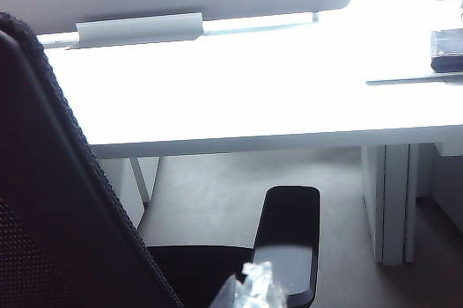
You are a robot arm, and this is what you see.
Q: Tell me whether the armrest @ (286, 242) sits left of the fingers. (yes/no)
A: No
Q: how far do the fingers have to go forward to get to the armrest @ (286, 242)
(in m) Number only.
A: 0.304
